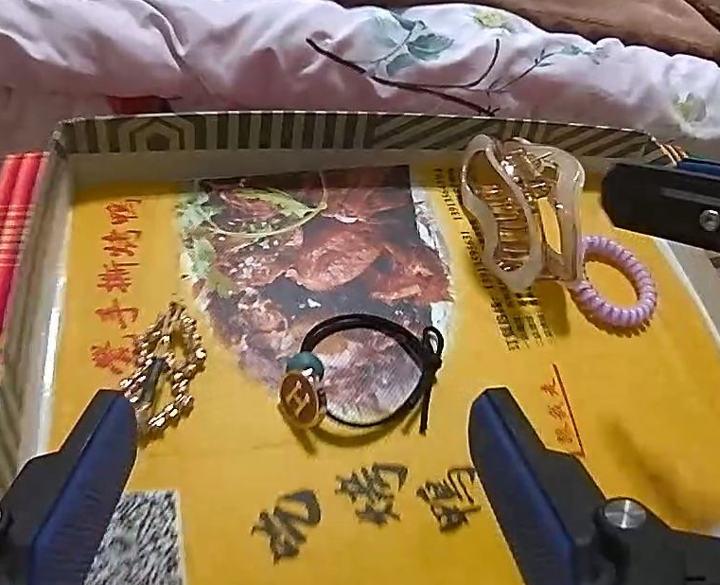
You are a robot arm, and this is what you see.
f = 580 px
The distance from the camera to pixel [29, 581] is 62 millimeters.
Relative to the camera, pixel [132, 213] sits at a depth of 245 millimeters.
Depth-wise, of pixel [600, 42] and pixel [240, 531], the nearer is pixel [240, 531].
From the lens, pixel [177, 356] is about 205 millimeters away.
